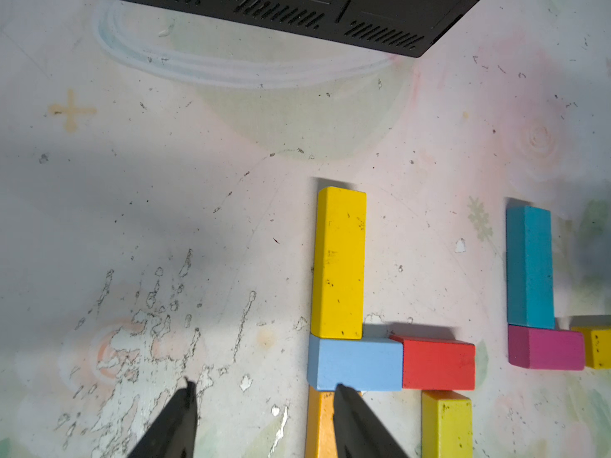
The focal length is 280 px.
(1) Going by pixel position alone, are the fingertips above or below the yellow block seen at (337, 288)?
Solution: Below.
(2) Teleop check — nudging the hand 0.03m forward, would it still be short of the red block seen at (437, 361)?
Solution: Yes.
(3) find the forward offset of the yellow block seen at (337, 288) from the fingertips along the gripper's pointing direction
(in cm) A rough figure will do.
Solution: 8cm.
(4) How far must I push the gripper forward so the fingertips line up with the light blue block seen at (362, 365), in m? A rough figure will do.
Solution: 0.06m.
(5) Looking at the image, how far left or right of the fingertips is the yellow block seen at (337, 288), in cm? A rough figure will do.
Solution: Right: 5cm.
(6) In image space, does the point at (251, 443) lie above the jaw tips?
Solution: No.
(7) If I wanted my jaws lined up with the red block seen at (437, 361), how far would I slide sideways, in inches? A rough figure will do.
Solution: Right: 5in.
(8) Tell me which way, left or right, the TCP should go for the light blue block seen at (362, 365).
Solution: Right.
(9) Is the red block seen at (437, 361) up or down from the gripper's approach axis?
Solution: Down.
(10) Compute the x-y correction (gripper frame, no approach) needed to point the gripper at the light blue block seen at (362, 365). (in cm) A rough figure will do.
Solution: Right: 6cm, down: 6cm.
